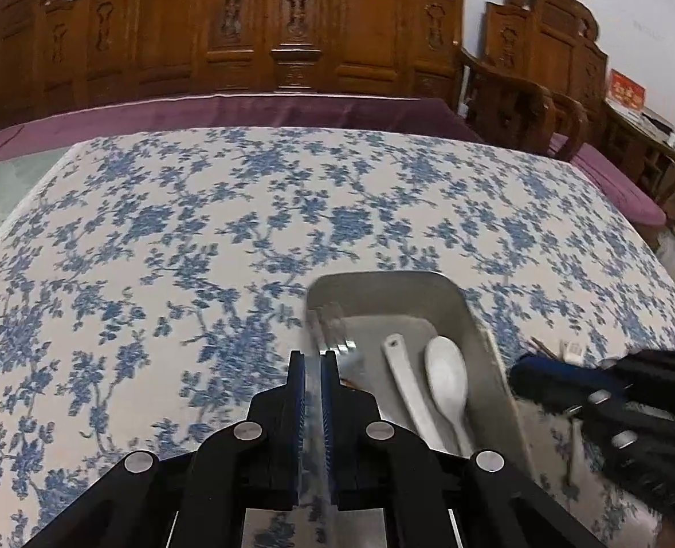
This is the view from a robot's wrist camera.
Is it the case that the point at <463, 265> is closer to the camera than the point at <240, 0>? yes
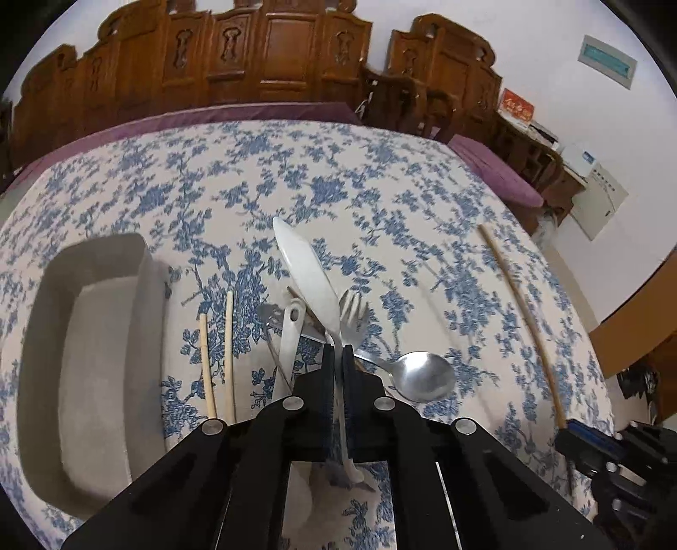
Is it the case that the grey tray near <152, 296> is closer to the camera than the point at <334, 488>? no
